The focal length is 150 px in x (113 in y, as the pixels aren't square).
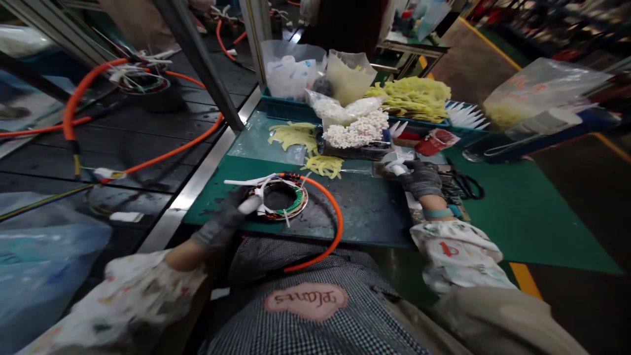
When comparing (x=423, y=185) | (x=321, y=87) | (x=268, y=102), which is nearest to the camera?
(x=423, y=185)

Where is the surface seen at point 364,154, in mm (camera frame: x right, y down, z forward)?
(147, -89, 440)

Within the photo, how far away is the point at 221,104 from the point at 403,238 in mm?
589

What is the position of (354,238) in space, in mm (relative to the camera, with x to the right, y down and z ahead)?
(91, 176, 341)

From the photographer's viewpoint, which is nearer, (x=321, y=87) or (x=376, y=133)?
(x=376, y=133)

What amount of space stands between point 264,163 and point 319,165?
151 millimetres

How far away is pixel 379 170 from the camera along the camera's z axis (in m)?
0.442

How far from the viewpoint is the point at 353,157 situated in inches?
17.67

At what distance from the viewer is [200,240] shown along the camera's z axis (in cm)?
23.3

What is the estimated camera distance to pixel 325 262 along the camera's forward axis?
37.7 cm

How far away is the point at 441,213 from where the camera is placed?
30.5cm

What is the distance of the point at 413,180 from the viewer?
349 millimetres

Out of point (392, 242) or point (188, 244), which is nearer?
point (188, 244)

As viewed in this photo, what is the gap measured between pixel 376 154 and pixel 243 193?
372mm

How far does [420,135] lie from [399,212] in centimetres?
34.9

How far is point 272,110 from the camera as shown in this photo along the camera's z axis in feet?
1.532

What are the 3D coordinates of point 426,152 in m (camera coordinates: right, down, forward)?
(0.367, -0.110, 0.498)

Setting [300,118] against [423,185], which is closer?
[423,185]

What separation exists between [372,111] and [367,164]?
182mm

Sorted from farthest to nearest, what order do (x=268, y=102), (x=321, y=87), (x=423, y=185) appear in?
(x=268, y=102) > (x=321, y=87) > (x=423, y=185)

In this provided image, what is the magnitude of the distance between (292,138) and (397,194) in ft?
1.206

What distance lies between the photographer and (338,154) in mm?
438

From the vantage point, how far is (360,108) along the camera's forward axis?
33.2 cm
